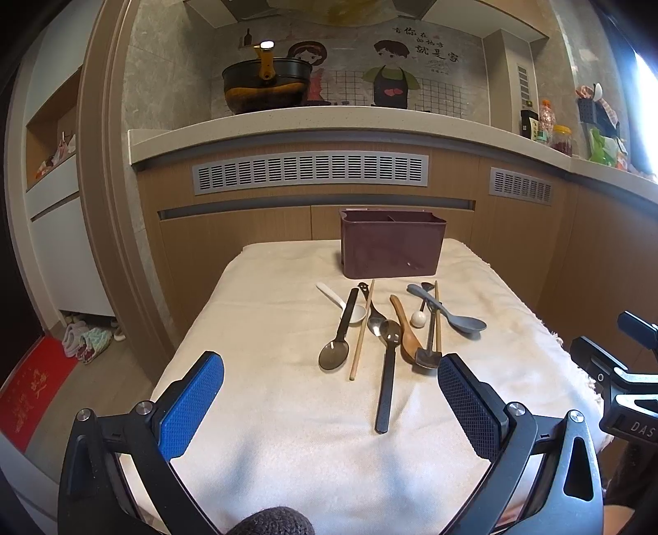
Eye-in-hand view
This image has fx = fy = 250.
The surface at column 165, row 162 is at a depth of 515 mm.
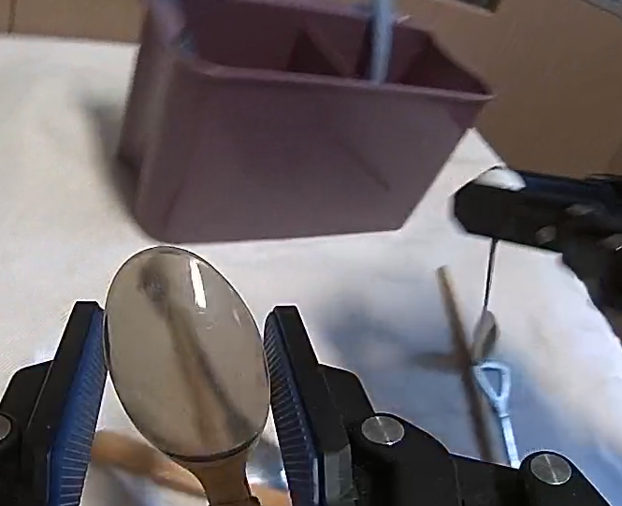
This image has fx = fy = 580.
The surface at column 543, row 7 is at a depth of 542 mm.
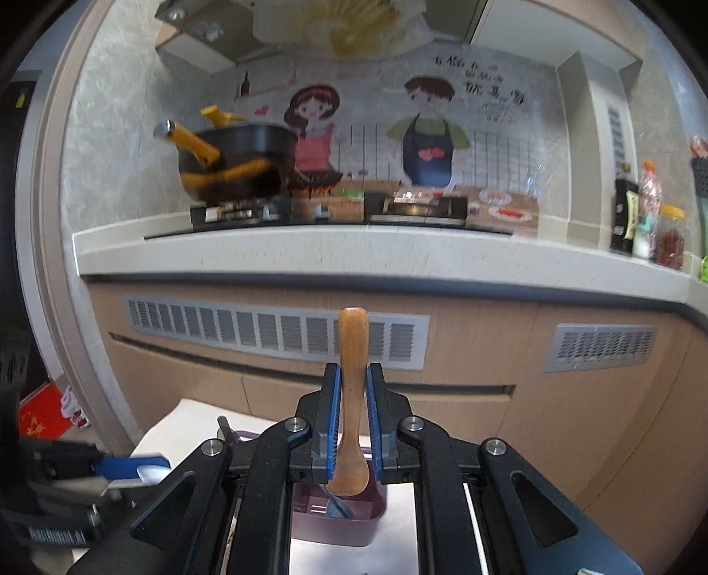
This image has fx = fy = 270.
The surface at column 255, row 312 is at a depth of 372 mm.
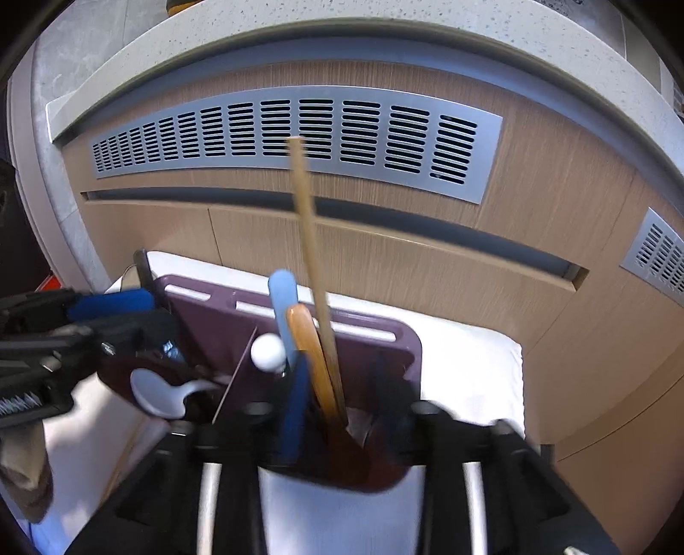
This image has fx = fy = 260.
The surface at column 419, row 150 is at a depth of 179 mm.
